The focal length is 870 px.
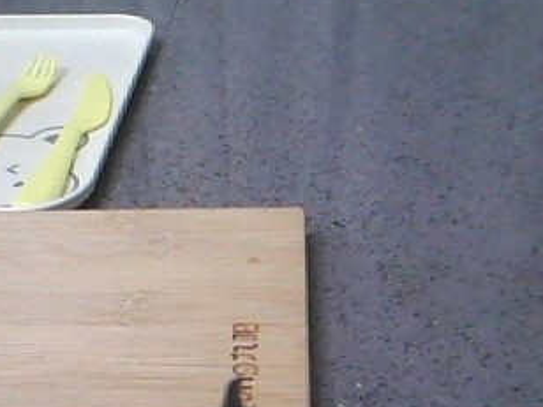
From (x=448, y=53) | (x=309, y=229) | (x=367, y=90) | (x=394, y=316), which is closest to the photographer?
(x=394, y=316)

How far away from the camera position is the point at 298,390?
307 millimetres

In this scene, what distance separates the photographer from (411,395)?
32.8 centimetres

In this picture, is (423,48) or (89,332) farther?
(423,48)

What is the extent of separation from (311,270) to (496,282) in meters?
0.080

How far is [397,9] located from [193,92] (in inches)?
7.79

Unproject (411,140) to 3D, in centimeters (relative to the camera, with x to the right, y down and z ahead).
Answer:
(7.8, -3.5, 50.0)

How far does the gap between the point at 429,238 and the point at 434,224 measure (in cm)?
1.3

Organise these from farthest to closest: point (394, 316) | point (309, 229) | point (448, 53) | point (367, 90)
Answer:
point (448, 53), point (367, 90), point (309, 229), point (394, 316)

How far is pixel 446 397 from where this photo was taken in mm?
328

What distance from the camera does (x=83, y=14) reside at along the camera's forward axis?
0.637 meters

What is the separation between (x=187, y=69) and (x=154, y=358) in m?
0.309

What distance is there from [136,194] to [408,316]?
163mm

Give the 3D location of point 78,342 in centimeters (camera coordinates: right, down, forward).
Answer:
(-7.5, 5.4, 32.9)

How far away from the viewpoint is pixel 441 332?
359 millimetres

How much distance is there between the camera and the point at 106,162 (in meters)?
0.483

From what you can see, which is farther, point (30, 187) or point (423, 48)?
point (423, 48)

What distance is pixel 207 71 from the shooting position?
0.588 metres

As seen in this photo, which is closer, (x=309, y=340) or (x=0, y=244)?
(x=309, y=340)

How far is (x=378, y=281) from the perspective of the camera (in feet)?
1.277

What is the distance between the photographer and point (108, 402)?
0.302 meters

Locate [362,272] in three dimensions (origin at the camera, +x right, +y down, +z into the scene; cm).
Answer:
(4.1, 3.1, 39.4)

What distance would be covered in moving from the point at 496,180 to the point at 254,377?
205 mm
